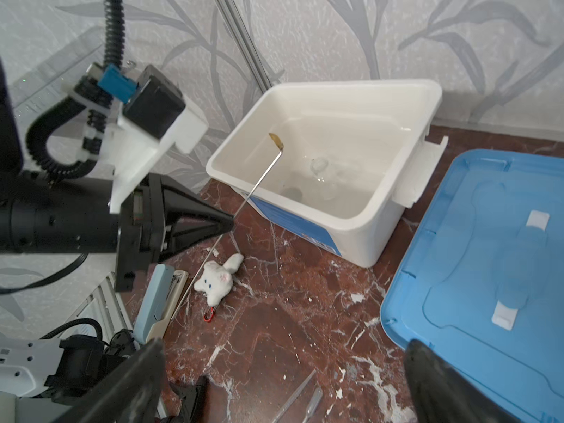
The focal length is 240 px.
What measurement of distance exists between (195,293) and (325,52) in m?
0.615

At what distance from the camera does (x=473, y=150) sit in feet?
1.337

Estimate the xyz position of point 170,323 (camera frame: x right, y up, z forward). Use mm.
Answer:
(-240, -224, 508)

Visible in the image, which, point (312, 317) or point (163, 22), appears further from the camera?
point (163, 22)

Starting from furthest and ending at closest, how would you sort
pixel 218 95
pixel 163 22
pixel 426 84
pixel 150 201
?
pixel 218 95 → pixel 163 22 → pixel 426 84 → pixel 150 201

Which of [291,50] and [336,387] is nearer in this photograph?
[336,387]

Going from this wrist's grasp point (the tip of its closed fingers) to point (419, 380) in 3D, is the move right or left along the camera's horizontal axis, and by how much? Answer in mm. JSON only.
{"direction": "right", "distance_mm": 50}

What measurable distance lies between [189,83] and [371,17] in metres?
0.484

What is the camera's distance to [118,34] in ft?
0.481

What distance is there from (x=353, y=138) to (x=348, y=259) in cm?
22.1

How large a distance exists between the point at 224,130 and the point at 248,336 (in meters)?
0.605

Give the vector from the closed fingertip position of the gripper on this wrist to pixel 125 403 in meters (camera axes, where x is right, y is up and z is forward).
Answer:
(-0.046, -0.003, -0.023)

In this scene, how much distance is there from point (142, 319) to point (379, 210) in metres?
0.486

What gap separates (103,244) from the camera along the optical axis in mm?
180

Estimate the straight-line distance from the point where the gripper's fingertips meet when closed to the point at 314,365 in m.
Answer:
0.310

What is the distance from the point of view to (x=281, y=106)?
1.698ft

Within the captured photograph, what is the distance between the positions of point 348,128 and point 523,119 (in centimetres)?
30.1

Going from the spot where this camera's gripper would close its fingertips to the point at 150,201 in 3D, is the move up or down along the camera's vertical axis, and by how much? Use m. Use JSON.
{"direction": "up", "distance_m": 0.058}

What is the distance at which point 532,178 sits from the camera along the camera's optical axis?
35.9 centimetres

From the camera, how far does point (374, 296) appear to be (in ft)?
1.208

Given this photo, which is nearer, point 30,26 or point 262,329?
point 262,329

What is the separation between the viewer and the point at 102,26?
1.705ft

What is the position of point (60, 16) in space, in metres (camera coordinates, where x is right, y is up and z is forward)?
(-0.442, 0.365, 0.476)

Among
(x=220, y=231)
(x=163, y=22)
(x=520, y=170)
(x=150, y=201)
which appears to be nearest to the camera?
(x=150, y=201)

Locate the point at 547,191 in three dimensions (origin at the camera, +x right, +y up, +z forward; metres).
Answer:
(0.379, 0.027, 0.342)

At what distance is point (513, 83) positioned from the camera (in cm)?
39.8

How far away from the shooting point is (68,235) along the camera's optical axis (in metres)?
0.166
